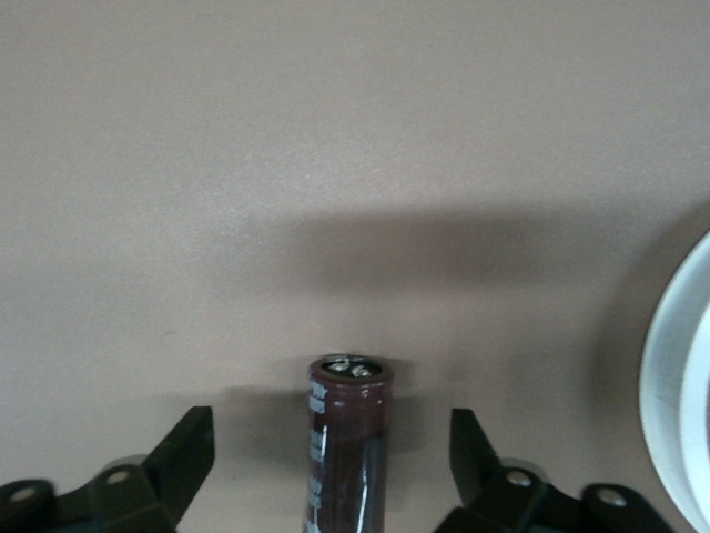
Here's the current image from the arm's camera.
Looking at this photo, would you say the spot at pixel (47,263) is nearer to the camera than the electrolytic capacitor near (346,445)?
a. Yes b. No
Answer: b
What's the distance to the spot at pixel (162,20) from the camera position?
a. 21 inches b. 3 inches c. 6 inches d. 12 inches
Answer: c
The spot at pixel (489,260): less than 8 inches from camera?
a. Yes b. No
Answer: a
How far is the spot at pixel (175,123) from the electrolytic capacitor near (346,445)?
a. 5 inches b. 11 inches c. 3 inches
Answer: a
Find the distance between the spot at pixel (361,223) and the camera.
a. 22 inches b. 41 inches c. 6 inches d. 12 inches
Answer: c
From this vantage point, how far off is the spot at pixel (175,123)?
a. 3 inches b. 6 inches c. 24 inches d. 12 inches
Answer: b
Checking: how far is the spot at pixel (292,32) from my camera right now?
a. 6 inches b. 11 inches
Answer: a
